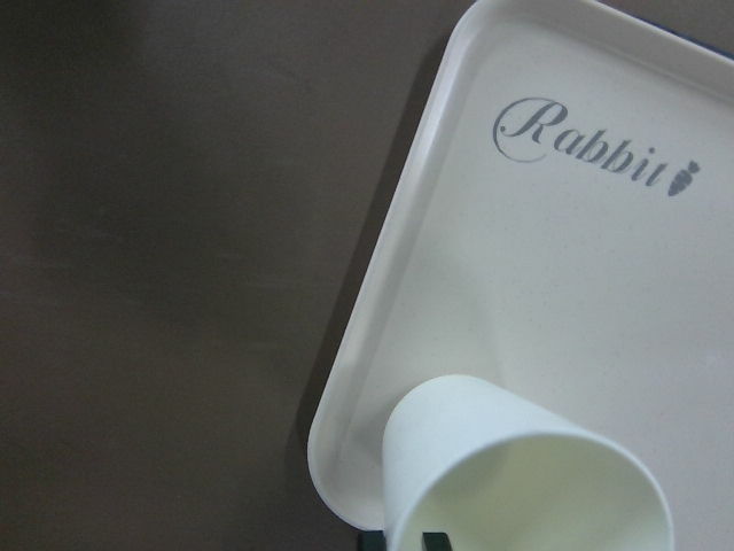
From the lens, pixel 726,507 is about 9.1 inches away.
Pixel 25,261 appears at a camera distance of 7.9 inches.
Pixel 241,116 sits 8.0 inches from the camera.
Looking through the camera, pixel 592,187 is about 8.5 inches away.
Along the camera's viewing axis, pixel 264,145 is 8.0 inches out.
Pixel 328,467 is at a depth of 8.3 inches.
